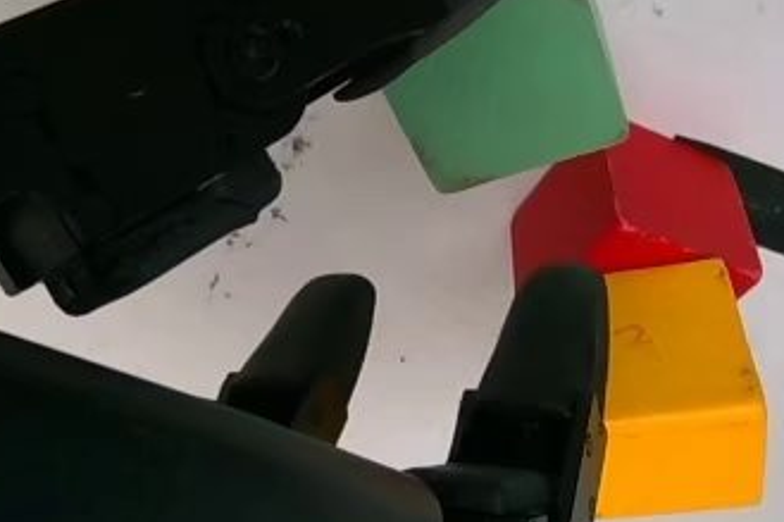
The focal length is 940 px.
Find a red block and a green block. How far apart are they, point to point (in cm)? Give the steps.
Red block: pixel (635, 206), depth ≈ 23.8 cm
Green block: pixel (515, 65), depth ≈ 20.0 cm
Offset in the image plane ≈ 4.6 cm
Depth offset = 23.8 - 20.0 = 3.8 cm
Distance = √(offset in the image plane² + depth offset²) = √(4.6² + 3.8²) = 6.0 cm
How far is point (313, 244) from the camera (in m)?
0.311
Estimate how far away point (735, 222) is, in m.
0.255
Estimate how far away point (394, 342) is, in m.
0.346
